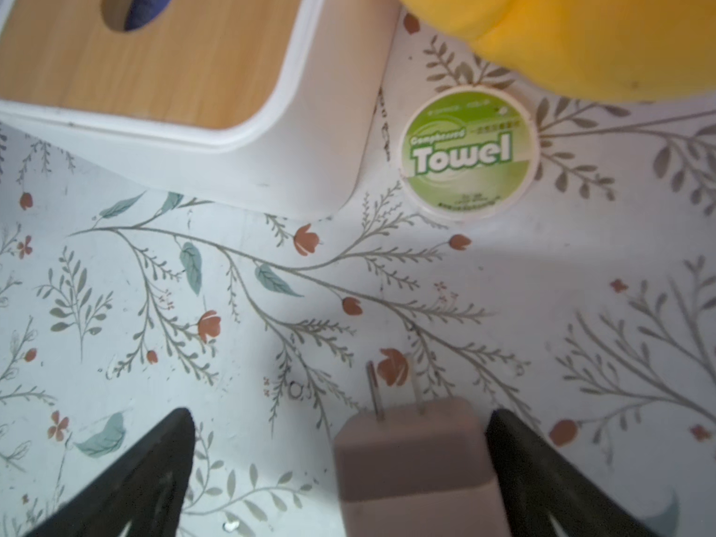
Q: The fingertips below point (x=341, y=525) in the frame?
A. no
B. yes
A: A
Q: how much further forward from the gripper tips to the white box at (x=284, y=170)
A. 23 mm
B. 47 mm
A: A
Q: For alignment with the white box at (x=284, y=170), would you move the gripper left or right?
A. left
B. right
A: A
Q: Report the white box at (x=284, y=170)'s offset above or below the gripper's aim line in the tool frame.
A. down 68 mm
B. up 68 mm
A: B
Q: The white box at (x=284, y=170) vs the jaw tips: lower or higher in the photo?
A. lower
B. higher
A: B
